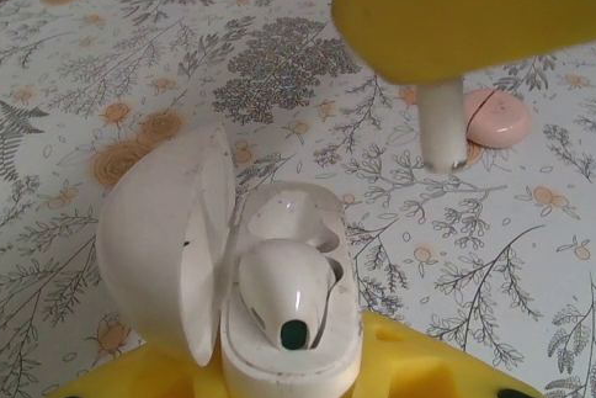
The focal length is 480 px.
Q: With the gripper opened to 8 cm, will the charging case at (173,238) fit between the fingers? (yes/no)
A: Yes.
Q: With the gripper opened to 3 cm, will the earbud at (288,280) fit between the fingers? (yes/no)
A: Yes.
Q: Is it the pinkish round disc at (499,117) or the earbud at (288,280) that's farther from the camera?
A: The pinkish round disc.
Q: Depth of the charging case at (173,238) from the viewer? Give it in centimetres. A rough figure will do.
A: Around 6 cm.
